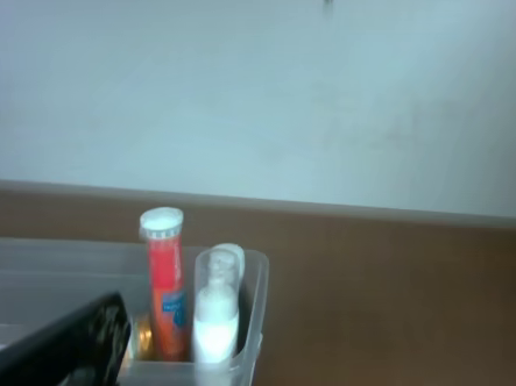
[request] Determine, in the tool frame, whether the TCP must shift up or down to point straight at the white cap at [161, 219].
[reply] down
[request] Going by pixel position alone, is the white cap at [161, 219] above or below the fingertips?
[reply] above
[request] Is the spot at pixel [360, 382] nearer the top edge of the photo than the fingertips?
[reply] no
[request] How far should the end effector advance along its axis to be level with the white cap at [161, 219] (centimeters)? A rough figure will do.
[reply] 20cm
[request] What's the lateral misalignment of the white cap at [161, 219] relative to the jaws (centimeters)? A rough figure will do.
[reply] 12cm left
